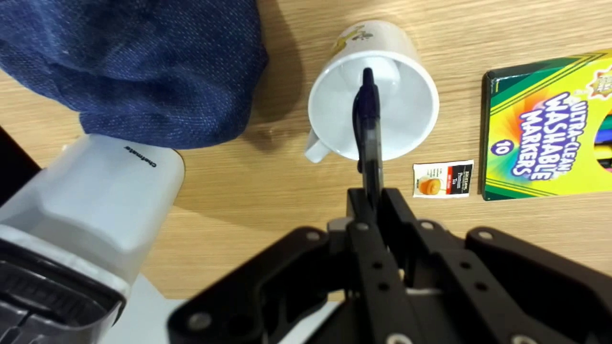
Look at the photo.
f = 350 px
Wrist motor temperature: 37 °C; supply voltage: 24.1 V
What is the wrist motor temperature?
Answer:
37 °C
Give me the range from the camera to the tea packet @ (443, 179). In meters, please.
Answer:
0.408
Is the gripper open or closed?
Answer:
The gripper is closed around a pen.
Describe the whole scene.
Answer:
A black gripper holds a pen over a white mug on a light wooden table. A dark blue cloth and a white and black appliance are on the left. On the right are a small packet with an orange picture and a green and yellow box of markers.
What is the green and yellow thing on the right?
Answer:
It is a box of ultra-clean washable markers.
